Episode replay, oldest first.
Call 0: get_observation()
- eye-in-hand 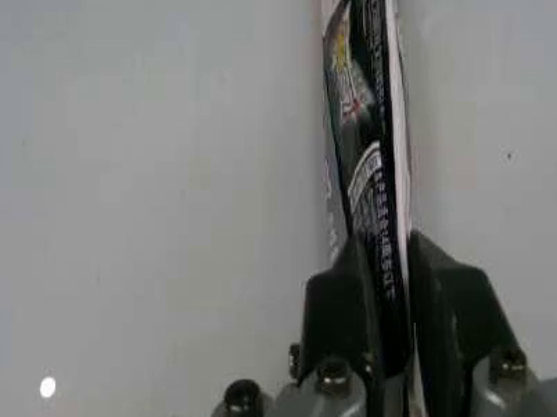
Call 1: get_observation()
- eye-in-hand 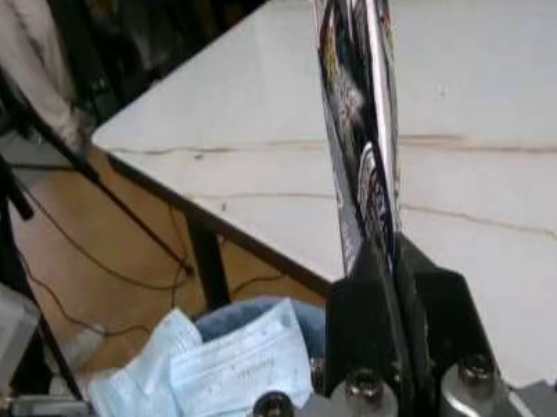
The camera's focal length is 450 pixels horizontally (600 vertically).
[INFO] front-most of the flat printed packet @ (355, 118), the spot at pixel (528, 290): The flat printed packet @ (355, 118).
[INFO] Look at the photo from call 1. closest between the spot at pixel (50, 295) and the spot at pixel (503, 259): The spot at pixel (503, 259).
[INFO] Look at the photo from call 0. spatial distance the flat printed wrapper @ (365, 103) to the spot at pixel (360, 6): 2.5 centimeters.
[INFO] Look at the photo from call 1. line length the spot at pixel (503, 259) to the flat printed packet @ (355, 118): 23.9 centimeters.
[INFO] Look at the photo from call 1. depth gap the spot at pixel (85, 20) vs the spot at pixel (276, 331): 211.1 centimeters.
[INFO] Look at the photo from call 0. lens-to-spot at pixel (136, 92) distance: 20.0 centimeters.
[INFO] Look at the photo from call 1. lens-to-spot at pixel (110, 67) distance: 247.6 centimeters.
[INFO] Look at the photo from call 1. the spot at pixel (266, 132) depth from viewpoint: 57.6 centimeters.
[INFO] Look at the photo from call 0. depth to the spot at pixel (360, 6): 14.5 centimeters.
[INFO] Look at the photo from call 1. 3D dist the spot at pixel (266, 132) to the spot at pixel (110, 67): 212.6 centimeters.
